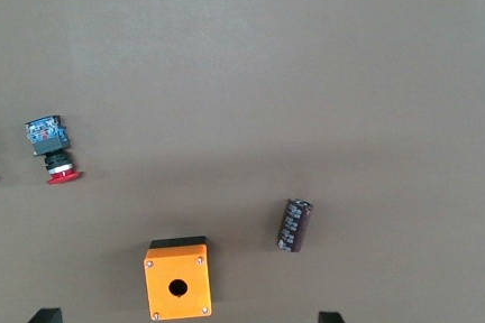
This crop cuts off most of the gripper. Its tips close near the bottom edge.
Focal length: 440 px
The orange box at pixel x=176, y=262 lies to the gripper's left.
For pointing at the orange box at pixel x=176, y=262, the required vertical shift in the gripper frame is down.
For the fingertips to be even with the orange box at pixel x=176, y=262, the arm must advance 32.8 cm.
